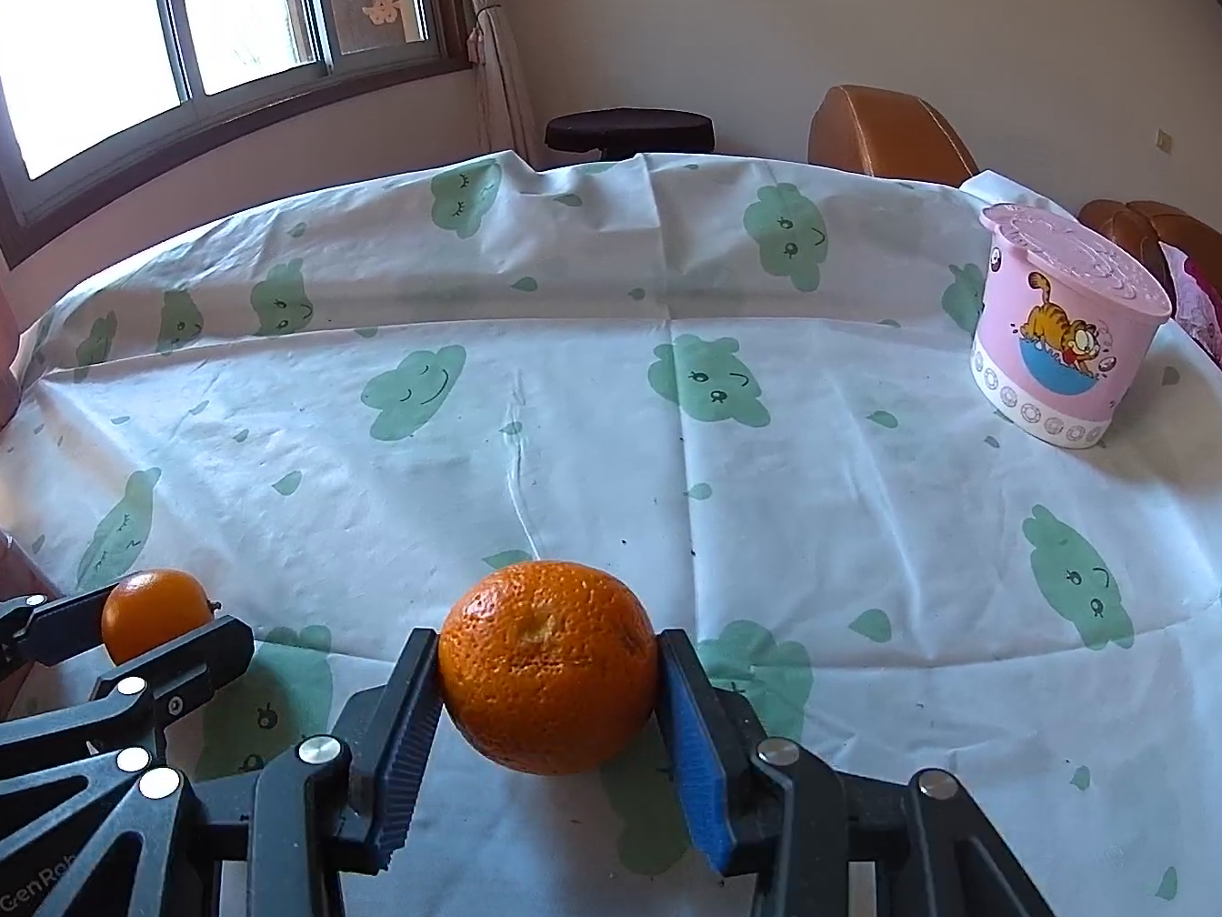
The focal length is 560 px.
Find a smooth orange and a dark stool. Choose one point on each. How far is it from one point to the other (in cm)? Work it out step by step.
Smooth orange: at (549, 649), depth ≈ 9.8 cm
Dark stool: at (620, 132), depth ≈ 151.0 cm
Gap across the image ≈ 123.2 cm
Depth gap = 151.0 - 9.8 = 141.2 cm
Distance = √(gap across the image² + depth gap²) = √(123.2² + 141.2²) = 187.4 cm
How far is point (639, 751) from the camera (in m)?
0.117
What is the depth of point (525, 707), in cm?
9.4
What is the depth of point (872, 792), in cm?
6.6
